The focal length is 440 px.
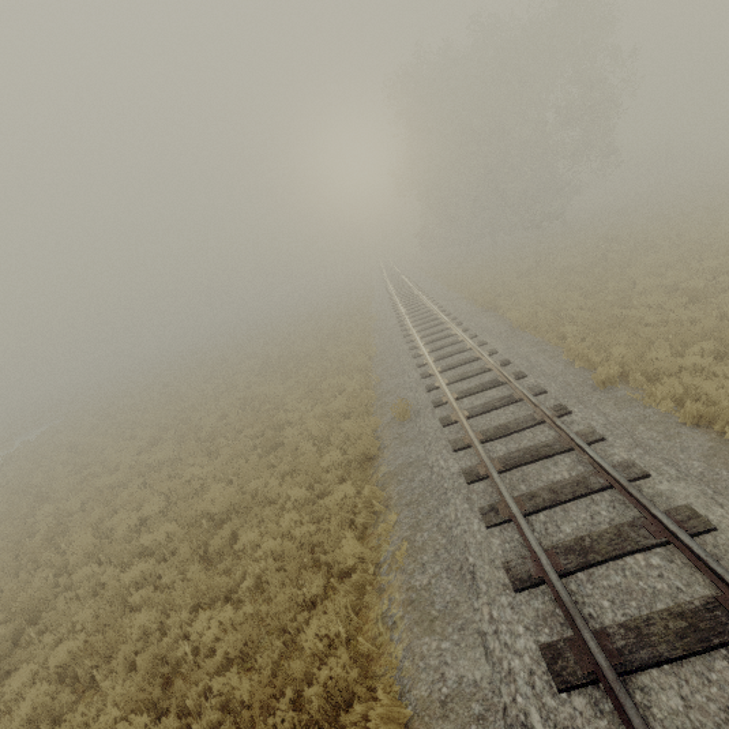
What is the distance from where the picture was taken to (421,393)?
12535mm

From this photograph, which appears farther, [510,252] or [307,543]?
[510,252]

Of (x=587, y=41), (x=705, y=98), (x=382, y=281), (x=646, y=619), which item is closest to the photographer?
(x=646, y=619)

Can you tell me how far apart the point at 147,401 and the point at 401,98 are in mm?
33221

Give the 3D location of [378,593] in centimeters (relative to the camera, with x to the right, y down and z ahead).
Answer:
(21, 353, 678)

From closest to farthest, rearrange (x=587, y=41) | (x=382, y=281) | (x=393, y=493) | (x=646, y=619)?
(x=646, y=619), (x=393, y=493), (x=587, y=41), (x=382, y=281)

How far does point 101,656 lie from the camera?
760 cm

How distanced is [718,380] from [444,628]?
7.40m

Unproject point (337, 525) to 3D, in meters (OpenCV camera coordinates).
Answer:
(-0.54, 3.23, 8.85)

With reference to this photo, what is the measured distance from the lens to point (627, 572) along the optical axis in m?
5.03

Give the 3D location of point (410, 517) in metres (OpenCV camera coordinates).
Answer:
(0.82, 2.68, 7.69)

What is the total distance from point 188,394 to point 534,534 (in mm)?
23448

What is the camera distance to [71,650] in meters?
8.31

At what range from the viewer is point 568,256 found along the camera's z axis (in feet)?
83.9

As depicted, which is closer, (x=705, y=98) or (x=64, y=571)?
(x=64, y=571)

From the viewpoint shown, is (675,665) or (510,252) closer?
(675,665)

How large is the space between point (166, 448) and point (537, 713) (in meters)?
15.9

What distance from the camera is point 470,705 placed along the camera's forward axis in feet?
14.7

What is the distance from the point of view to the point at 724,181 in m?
30.7

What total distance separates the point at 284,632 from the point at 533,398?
6439 mm

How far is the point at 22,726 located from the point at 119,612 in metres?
1.98

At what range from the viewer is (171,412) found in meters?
23.9

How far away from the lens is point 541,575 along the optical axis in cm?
534
